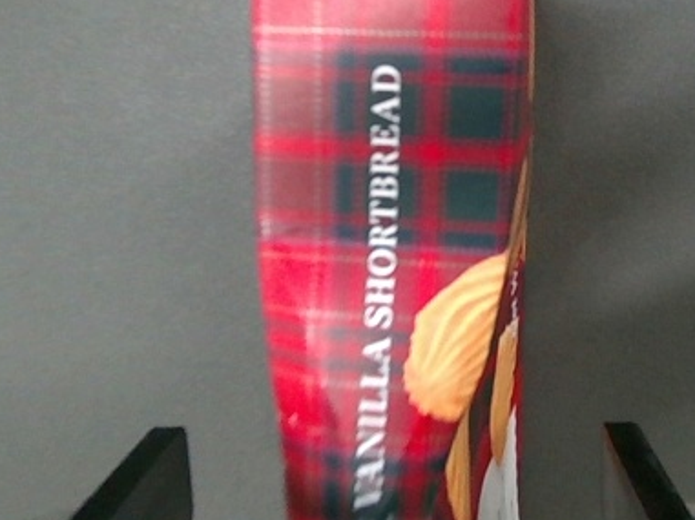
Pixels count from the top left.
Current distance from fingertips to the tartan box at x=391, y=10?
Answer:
~10.4 cm.
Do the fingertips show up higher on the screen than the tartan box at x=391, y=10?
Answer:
No.
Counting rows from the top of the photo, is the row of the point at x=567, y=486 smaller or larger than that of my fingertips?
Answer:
Larger.
